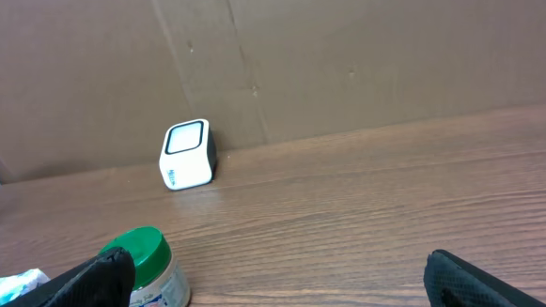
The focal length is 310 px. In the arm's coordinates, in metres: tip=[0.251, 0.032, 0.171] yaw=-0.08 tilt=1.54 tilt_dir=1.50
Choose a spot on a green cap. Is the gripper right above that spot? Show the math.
Green cap: pixel (143, 241)
Going straight down, the gripper lands: below the image
Offset right in the image ≈ -0.162 m
Offset up in the image ≈ 0.154 m
Image right, in the arm's axes = (cos(yaw), sin(yaw)) = (cos(-0.08), sin(-0.08)) = (0.997, -0.080)
Image up, in the arm's axes = (-sin(yaw), cos(yaw)) = (0.080, 0.997)
Move = offset right × image right + offset up × image up = -0.162 × (0.997, -0.080) + 0.154 × (0.080, 0.997) = (-0.149, 0.166) m
New position = tip + move = (0.251, 0.032) + (-0.149, 0.166) = (0.102, 0.198) m
Length of the move = √((-0.149)² + 0.166²) = 0.223 m
Lined up (within 0.02 m)? 0.223 ≥ 0.02, so no
